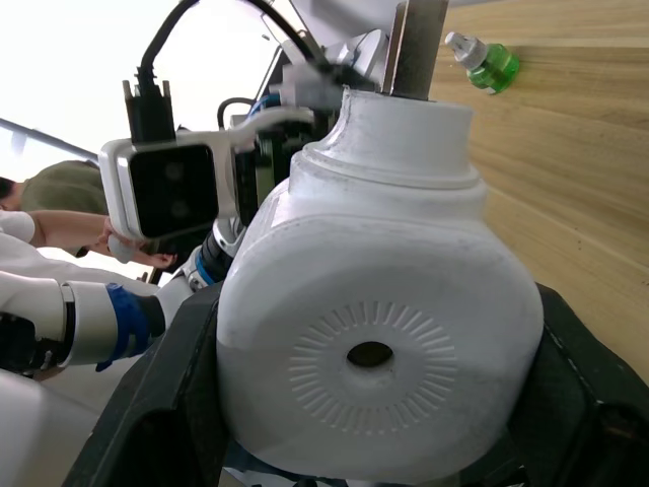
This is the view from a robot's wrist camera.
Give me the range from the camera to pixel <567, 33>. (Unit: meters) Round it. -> 0.36 metres.
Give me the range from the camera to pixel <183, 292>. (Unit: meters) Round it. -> 0.34 metres.
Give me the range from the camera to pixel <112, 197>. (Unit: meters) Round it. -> 0.19 metres.
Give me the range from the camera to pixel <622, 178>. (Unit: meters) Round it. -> 0.28 metres.
